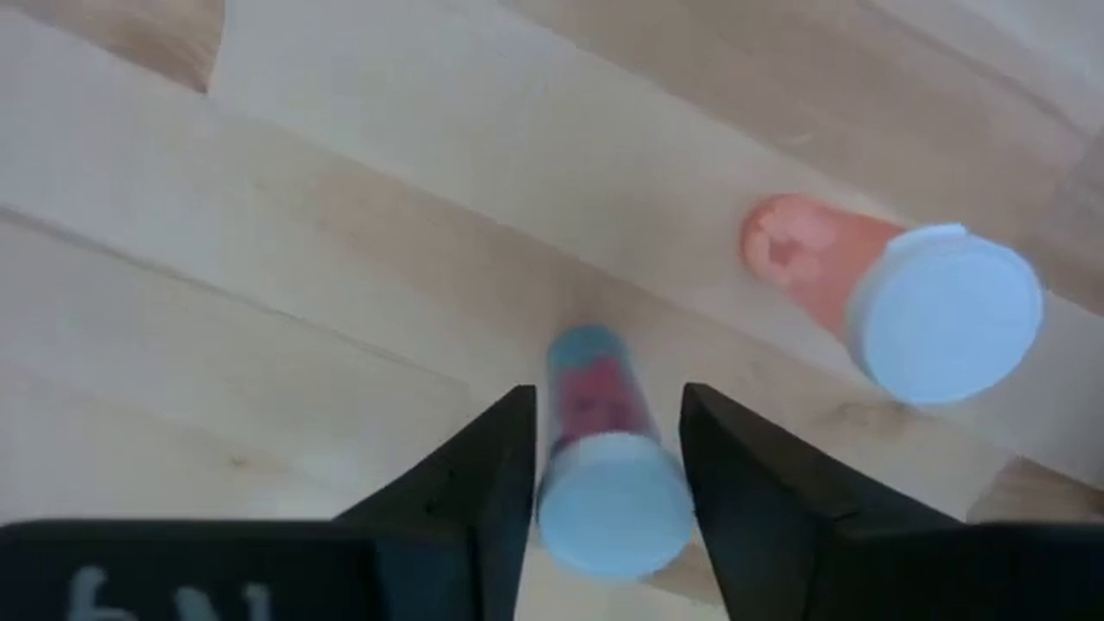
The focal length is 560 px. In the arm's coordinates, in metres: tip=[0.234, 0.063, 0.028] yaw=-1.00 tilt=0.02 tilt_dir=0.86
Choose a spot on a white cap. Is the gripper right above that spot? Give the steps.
White cap: pixel (561, 501)
Where the gripper would land: (613, 406)
Gap right in the image: about -0.010 m
Gap up in the image: about -0.001 m
Image right, in the arm's axes = (cos(yaw), sin(yaw)) = (cos(-1.00), sin(-1.00)) = (0.540, -0.841)
Image up, in the arm's axes = (-sin(yaw), cos(yaw)) = (0.841, 0.540)
Move = gap right * image right + gap up * image up = -0.010 * (0.540, -0.841) + (-0.001) * (0.841, 0.540) = (-0.006, 0.008) m
Goal = tip + move = (0.234, 0.063) + (-0.006, 0.008) = (0.228, 0.071) m
Distance to move = sqrt((-0.006)^2 + 0.008^2) = 0.010 m
Lined up (within 0.02 m)? 0.010 < 0.02, so yes
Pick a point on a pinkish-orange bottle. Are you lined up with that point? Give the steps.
Pinkish-orange bottle: pixel (897, 295)
Where the gripper would land: (613, 406)
Gap right in the image: about 0.039 m
Gap up in the image: about 0.028 m
Image right, in the arm's axes = (cos(yaw), sin(yaw)) = (cos(-1.00), sin(-1.00)) = (0.540, -0.841)
Image up, in the arm's axes = (-sin(yaw), cos(yaw)) = (0.841, 0.540)
Move = gap right * image right + gap up * image up = 0.039 * (0.540, -0.841) + 0.028 * (0.841, 0.540) = (0.045, -0.018) m
Goal = tip + move = (0.234, 0.063) + (0.045, -0.018) = (0.279, 0.045) m
Distance to move = sqrt(0.045^2 + (-0.018)^2) = 0.048 m
Lined up (within 0.02 m)? 0.048 >= 0.02, so no
